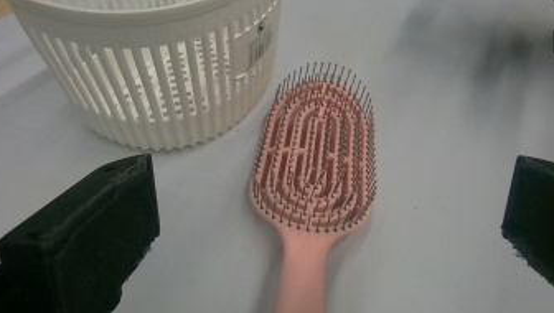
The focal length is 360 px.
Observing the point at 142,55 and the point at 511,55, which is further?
the point at 511,55

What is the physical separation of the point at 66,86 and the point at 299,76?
0.163 m

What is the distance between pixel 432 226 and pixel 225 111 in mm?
145

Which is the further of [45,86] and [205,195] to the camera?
[45,86]

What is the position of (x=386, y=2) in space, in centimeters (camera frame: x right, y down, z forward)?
(11.8, -16.7, 37.4)

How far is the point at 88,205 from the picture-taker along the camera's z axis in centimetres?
6.7

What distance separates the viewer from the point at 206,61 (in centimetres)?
18.6

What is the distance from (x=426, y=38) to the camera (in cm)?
33.5

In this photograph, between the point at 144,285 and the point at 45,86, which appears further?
the point at 45,86

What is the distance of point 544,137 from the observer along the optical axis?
26.0 centimetres

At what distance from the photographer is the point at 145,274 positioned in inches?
7.33

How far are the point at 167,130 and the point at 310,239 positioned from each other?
10.5 cm

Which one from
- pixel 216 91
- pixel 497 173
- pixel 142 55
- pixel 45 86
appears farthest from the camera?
pixel 45 86

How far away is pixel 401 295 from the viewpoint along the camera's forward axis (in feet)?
0.607

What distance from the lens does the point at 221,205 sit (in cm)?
21.2

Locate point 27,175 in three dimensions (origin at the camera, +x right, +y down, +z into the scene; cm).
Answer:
(-14.6, 1.1, 21.8)

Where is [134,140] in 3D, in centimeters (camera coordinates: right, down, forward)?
(-8.6, -1.0, 22.2)

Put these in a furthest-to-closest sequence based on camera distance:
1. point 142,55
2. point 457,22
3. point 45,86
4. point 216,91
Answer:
1. point 457,22
2. point 45,86
3. point 216,91
4. point 142,55

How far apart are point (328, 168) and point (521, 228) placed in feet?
0.467

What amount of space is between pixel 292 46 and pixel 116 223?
270 millimetres

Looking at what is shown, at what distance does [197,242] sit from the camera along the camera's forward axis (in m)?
0.198

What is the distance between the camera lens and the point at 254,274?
0.619 ft

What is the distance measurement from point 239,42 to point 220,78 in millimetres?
23
